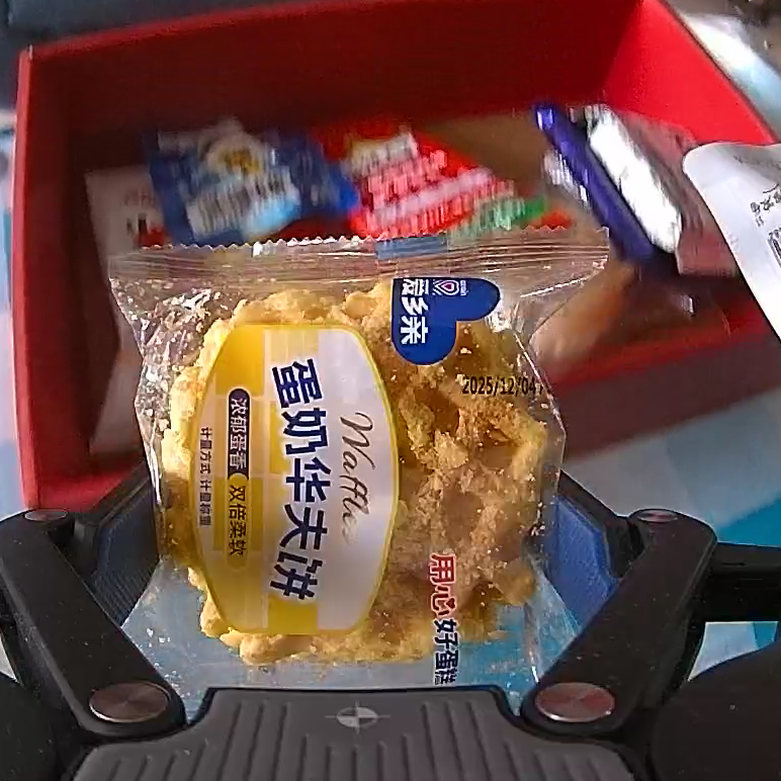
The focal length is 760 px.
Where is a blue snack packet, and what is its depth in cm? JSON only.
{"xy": [226, 185], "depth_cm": 26.8}
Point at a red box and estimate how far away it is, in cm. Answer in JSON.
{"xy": [417, 58], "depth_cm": 32.0}
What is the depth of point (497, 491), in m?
0.125
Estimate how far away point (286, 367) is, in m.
0.125
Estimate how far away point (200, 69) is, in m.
0.293
